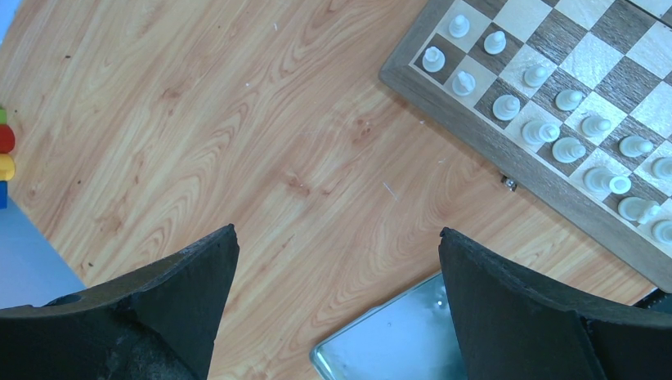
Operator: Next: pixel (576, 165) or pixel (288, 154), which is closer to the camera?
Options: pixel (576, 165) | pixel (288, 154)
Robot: pixel (576, 165)
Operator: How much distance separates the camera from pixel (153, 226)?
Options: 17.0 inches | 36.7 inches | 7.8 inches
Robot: 17.0 inches
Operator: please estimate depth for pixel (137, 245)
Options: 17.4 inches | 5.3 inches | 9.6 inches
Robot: 17.4 inches
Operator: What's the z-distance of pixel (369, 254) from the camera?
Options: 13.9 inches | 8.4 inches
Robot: 13.9 inches
